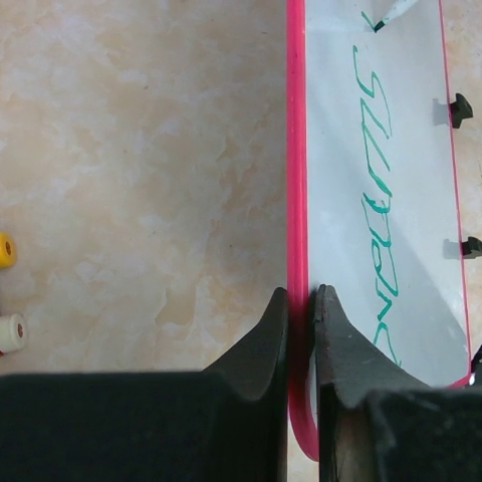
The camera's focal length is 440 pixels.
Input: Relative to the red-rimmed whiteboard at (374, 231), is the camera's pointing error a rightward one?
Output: no
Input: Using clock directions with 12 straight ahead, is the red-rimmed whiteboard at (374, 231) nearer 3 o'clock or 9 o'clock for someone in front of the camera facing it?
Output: 9 o'clock
